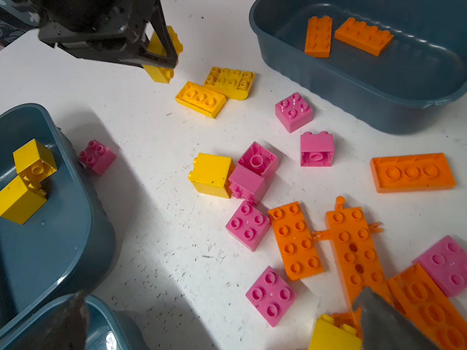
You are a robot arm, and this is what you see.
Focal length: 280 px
- Which direction should the orange brick seen at <423, 303> be nudged, right or left, to bring it sideways toward the pink square lego seen at <271, 295> in the picture?
- left
- If this image had been mistakenly mirrored left-to-right, on which side of the pink square lego seen at <271, 295> would the orange brick seen at <423, 303> appear, left or right?
- left
